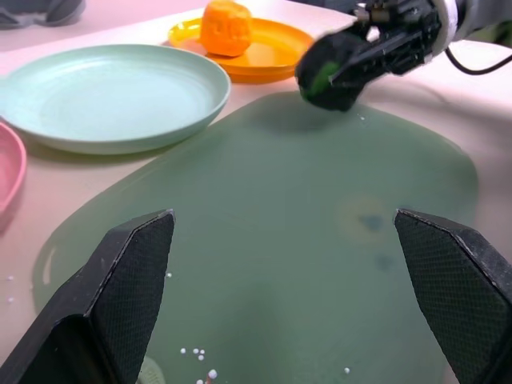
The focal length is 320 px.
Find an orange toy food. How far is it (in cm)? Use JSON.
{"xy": [226, 24], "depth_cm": 36.4}
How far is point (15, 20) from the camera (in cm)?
42.8
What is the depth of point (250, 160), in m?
0.243
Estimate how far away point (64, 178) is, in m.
0.216
